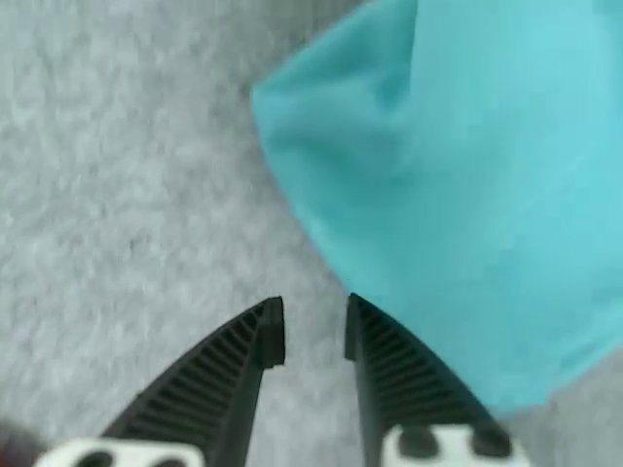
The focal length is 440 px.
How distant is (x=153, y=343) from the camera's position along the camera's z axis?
198mm

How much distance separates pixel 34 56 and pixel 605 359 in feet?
0.887

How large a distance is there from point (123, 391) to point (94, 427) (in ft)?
0.080

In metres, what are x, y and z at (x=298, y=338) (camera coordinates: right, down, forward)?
(-0.005, 0.046, 0.194)

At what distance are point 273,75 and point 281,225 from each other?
0.060 meters

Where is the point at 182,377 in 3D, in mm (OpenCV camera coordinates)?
(-27, 31, 95)

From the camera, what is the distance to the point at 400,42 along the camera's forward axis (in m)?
0.169

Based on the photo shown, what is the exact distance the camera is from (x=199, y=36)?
0.569 ft

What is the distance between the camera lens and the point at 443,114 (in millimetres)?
173

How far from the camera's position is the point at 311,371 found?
0.196 metres

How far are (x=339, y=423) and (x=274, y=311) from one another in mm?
104

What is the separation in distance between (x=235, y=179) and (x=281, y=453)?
128mm

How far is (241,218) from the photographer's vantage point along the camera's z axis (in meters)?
0.186

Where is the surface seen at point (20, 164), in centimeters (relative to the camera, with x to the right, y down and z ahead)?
(-12.2, -3.0, 18.7)

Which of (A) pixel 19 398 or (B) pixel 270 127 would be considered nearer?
(B) pixel 270 127

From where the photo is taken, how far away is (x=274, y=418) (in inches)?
7.94

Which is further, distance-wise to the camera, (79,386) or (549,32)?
(79,386)

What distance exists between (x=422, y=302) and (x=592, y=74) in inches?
4.34

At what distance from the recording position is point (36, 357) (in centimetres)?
20.2

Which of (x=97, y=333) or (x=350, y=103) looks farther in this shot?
(x=97, y=333)

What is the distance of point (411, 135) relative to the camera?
174mm
